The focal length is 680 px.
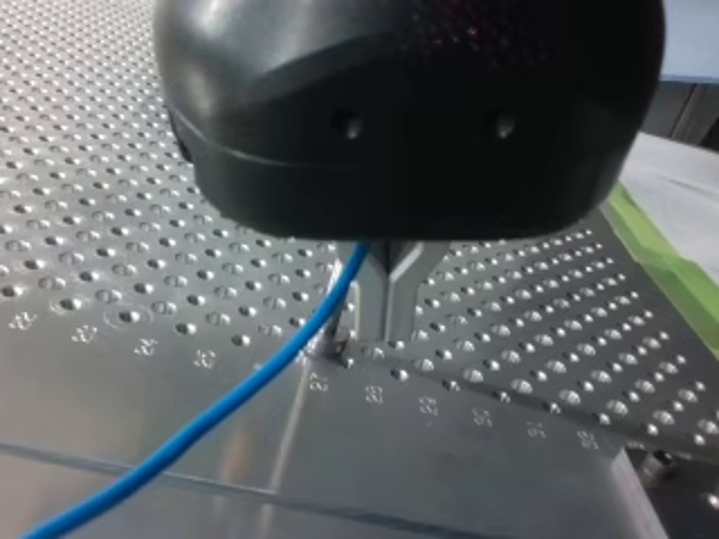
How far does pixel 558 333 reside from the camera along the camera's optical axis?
0.318 m

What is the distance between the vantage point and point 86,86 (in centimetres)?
43.9

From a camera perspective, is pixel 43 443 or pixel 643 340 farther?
pixel 643 340

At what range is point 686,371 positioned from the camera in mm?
316

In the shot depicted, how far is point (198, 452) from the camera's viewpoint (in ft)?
0.629

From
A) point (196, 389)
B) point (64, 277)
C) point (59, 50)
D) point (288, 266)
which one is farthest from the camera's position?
point (59, 50)

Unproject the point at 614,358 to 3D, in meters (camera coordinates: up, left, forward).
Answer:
(-0.040, -0.113, 0.308)

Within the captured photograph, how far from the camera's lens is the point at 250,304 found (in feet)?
0.874

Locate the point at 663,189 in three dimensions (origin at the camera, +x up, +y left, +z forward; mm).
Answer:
(71, -272, 626)

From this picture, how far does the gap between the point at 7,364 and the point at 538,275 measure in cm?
26.2

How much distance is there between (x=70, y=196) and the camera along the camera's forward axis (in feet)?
0.994

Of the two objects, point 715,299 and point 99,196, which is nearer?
point 99,196

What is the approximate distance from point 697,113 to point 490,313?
3.332 feet

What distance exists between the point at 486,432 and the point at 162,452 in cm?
11.2

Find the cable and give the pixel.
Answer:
(221,409)

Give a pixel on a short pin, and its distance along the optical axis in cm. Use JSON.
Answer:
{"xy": [340, 337], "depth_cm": 25.4}

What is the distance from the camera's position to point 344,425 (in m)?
0.219

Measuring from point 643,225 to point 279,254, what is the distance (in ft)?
0.988

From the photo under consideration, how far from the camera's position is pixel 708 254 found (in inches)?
19.01
